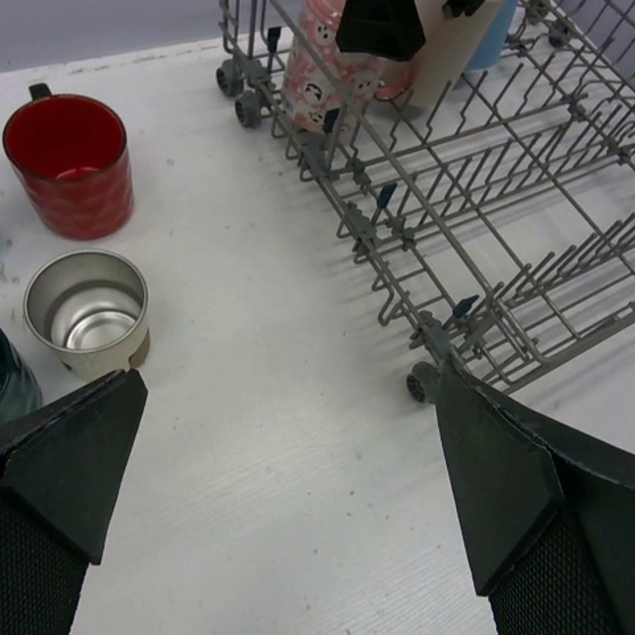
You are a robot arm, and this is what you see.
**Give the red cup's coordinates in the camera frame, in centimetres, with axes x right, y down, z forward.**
-21.0, -15.4, 43.4

